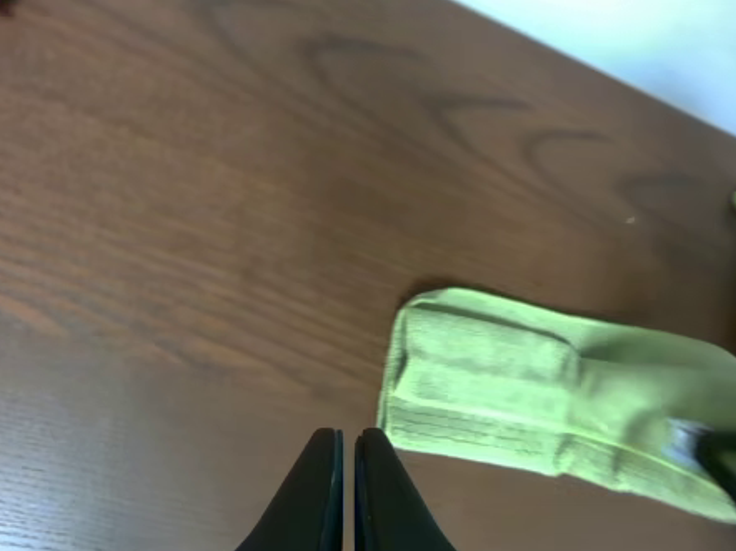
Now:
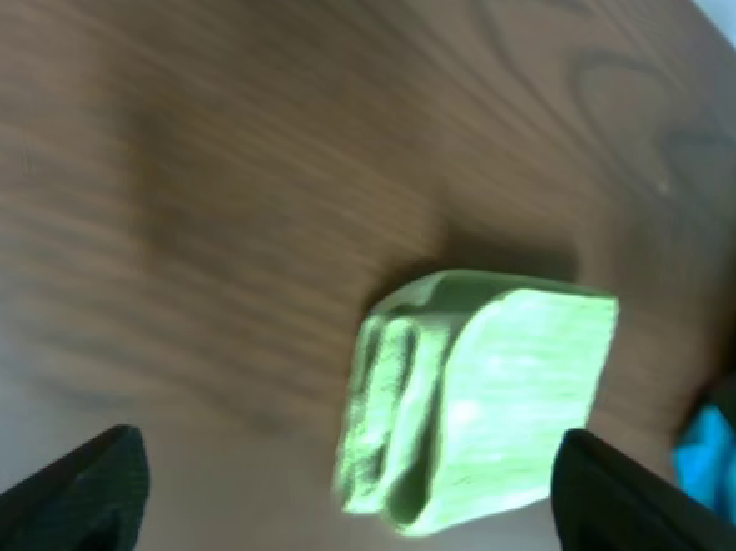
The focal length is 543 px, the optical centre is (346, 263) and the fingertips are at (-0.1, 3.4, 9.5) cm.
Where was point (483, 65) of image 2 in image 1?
[452, 154]
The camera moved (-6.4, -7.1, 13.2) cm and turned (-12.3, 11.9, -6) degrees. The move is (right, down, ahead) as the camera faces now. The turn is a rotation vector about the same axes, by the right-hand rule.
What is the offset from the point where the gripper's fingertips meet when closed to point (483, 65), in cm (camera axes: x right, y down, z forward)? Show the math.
Same point in image 1: (452, 154)
Lens distortion: small
Without the rotation = (452, 154) rotated by (12.3, -11.9, 6) degrees = (358, 36)
Shift in x = 358 - 483 = -125 px
Pixels from centre = 358 - 346 = 12 px
Depth = (focal length × move right - pixels from centre × move ahead) / shift = (543 × (-6.4) - 12 × 13.2) / (-125) = (-3475.2 - 158.4) / (-125) = -3633.6 / (-125) = 29.1 cm
Right of the camera = (x - centre x) × depth / focal length = (483 - 346) × 29.1 / 543 = 7.3 cm
Down from the camera = (y - centre y) × depth / focal length = (65 - 263) × 29.1 / 543 = -10.6 cm
From the fingertips = (right, down, depth) - fingertips = (7.3, -10.6, 29.1) - (-0.1, 3.4, 9.5) = (7.4, -14.0, 19.6) cm
Would closing now pinch that exact spot? no
